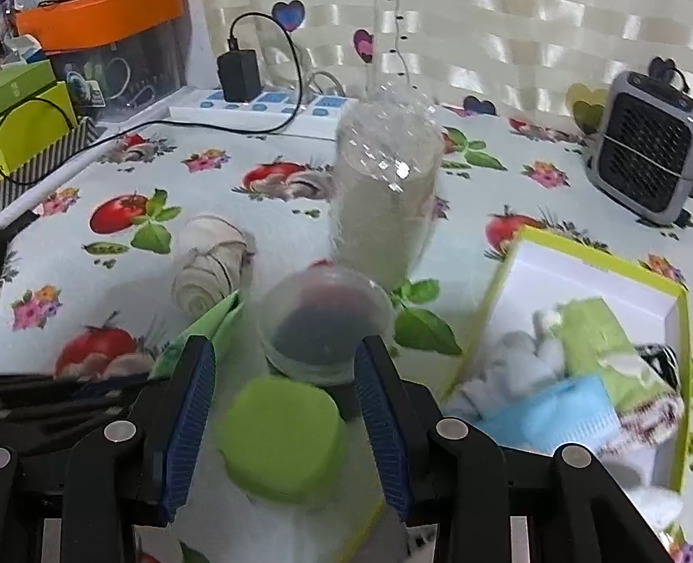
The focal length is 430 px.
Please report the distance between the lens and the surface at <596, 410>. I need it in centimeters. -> 14.7
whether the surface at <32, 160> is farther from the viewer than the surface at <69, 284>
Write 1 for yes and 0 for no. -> 1
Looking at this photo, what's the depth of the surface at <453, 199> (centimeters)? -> 39.3
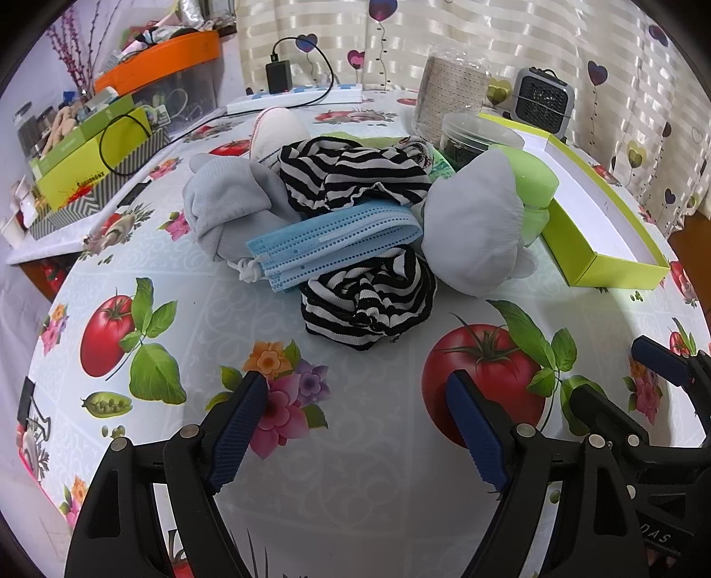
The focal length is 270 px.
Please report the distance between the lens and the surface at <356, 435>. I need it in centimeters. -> 10.8
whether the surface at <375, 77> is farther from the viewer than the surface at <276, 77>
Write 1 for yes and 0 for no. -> 1
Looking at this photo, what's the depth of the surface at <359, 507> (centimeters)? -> 8.9
